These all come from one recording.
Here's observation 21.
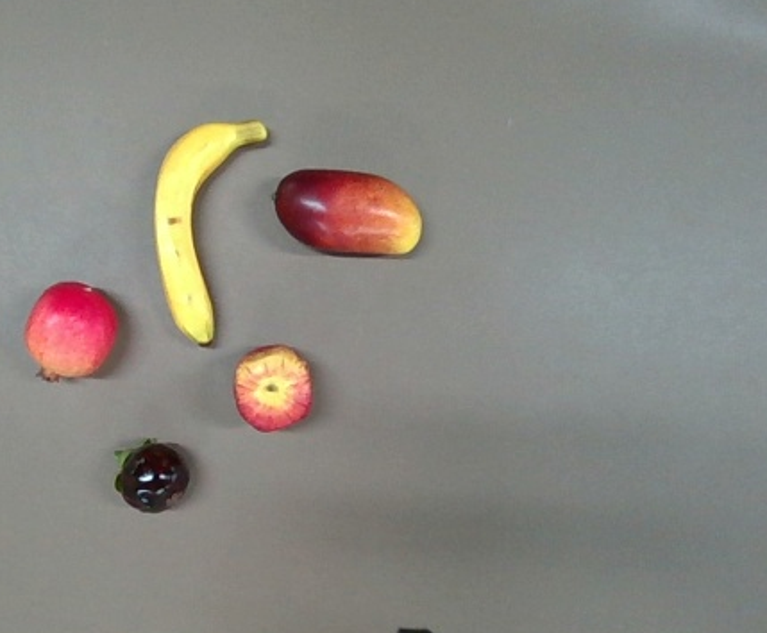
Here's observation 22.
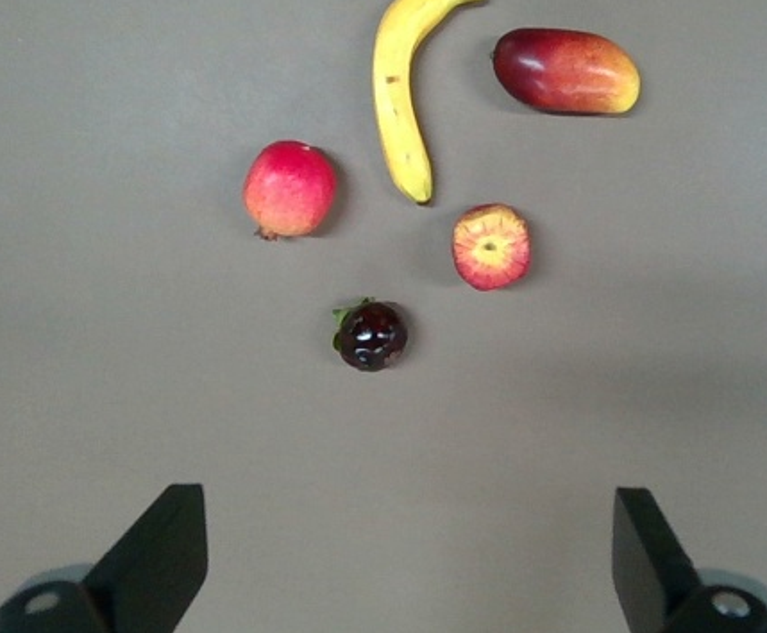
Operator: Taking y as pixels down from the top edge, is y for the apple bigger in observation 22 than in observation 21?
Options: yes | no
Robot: no
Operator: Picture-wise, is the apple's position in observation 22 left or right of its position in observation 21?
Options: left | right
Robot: right
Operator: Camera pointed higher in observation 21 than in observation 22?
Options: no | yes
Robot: yes
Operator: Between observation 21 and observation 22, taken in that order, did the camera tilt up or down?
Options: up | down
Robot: down
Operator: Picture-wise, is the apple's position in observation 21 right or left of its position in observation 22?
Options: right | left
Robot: left
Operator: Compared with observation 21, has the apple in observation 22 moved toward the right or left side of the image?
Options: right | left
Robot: right
